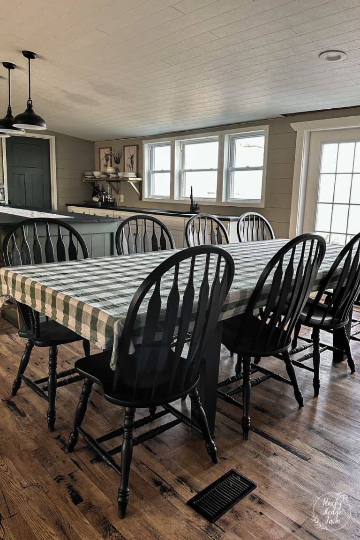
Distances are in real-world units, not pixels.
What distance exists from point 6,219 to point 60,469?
2296 mm

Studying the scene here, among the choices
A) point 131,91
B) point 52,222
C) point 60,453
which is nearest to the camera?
point 60,453

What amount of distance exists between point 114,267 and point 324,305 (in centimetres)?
135

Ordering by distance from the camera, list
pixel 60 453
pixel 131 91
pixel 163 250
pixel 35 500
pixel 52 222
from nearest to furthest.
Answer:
pixel 35 500, pixel 60 453, pixel 52 222, pixel 163 250, pixel 131 91

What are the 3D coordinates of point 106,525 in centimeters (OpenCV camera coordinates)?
(-25, 88, 140)

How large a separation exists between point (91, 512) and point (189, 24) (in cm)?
282

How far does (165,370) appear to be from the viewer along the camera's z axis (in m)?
1.58

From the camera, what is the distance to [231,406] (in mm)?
2234

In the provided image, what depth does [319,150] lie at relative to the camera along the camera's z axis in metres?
4.11

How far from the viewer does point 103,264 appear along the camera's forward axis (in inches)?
85.1

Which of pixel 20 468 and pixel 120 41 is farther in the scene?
pixel 120 41

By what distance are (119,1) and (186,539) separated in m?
2.87

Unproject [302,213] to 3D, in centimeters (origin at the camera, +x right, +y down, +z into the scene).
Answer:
(131, -61, 434)

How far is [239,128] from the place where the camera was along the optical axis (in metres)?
4.79

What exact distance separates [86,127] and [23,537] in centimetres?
582

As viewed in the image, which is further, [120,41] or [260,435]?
[120,41]

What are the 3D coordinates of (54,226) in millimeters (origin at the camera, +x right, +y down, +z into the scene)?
(-1074, -370, 3453)

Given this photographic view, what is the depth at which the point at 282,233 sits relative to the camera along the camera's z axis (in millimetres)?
4492

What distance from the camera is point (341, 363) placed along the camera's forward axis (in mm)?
2820

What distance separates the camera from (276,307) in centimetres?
183

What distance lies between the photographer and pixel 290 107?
3.99 metres

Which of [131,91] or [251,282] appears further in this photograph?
[131,91]

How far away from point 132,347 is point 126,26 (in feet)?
8.16
